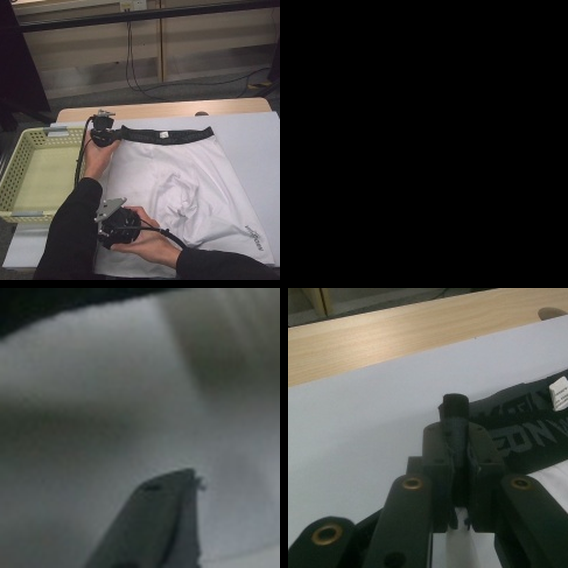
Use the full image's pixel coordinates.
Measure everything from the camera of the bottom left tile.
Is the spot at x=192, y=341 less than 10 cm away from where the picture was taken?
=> Nope.
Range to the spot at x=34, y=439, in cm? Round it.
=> 14 cm.
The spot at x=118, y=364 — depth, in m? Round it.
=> 0.15 m.
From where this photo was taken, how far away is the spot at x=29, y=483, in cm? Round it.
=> 13 cm.
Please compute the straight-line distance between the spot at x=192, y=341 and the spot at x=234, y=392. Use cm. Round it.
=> 2 cm.
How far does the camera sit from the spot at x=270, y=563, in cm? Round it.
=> 11 cm.
